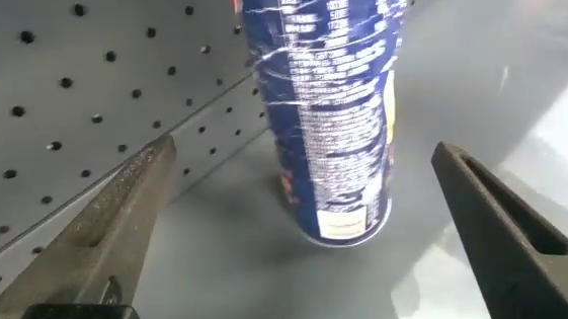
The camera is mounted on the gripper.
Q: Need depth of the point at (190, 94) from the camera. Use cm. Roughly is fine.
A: ~21 cm
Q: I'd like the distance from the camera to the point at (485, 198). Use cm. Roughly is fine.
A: ~9 cm
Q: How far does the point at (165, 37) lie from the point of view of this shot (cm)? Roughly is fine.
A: ~18 cm
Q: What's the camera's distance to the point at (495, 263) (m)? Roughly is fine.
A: ~0.09 m
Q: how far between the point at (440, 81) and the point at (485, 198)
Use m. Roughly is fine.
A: ~0.23 m
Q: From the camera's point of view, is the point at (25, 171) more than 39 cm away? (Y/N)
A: N
